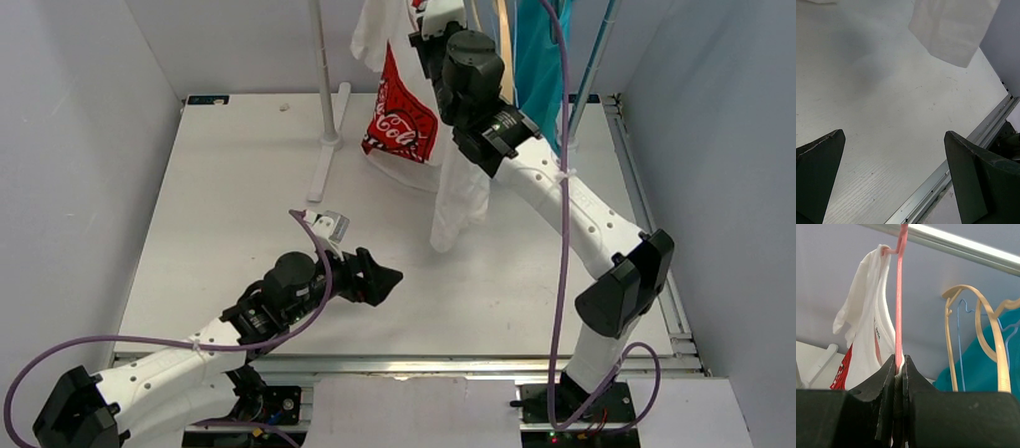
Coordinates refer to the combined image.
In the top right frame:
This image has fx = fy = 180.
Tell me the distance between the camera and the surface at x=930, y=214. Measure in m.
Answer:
About 0.31 meters.
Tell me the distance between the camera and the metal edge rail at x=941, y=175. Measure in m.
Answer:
About 0.35 meters.
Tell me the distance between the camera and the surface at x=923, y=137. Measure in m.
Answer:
About 0.36 meters.
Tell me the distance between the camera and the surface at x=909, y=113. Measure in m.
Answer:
About 0.36 meters.
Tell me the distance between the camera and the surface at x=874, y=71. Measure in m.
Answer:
About 0.35 meters.
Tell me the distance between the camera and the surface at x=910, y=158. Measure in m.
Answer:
About 0.33 meters.
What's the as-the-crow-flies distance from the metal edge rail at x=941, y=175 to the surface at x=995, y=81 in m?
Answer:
About 0.40 meters.
